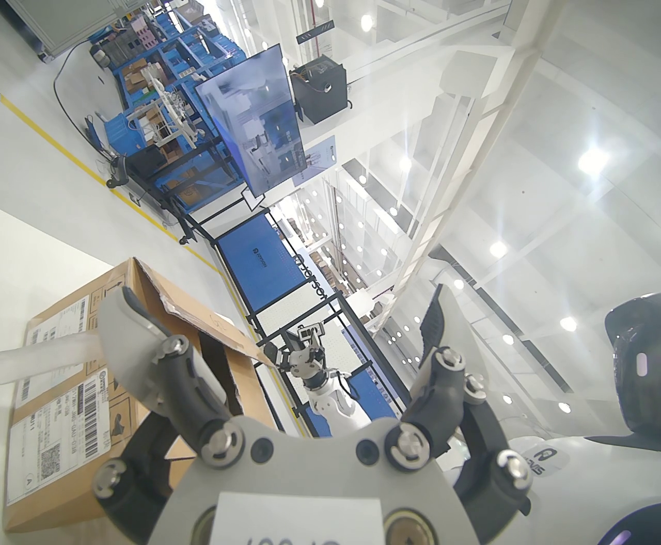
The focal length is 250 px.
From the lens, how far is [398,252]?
6.49 metres

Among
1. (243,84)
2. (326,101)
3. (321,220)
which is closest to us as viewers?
(243,84)

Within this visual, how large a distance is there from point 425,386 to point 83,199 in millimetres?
2313

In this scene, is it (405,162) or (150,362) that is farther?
(405,162)

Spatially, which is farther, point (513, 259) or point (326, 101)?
point (513, 259)

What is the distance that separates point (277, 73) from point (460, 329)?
2729mm

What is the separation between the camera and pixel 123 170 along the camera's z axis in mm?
2090

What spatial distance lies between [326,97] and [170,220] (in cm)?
238.7

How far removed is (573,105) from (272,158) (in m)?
3.92

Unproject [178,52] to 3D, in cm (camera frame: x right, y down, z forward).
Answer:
(-236.4, -386.5, 396.2)

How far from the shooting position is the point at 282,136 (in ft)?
8.46

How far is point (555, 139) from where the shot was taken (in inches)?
125.49

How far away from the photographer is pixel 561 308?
4.09 meters

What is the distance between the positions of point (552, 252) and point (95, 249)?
5829 mm

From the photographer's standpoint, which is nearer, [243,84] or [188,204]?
[243,84]

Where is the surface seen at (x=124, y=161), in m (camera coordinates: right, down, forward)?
(-1.757, -1.067, 2.175)

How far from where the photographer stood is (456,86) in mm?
2998

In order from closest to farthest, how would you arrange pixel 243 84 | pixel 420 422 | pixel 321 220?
1. pixel 420 422
2. pixel 243 84
3. pixel 321 220

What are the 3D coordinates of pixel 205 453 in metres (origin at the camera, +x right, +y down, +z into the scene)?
(-0.030, 0.048, 0.065)

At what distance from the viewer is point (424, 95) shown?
3.46 metres

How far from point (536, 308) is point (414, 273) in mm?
2780

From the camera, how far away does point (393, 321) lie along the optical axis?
8.26m

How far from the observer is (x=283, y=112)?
238.9 centimetres
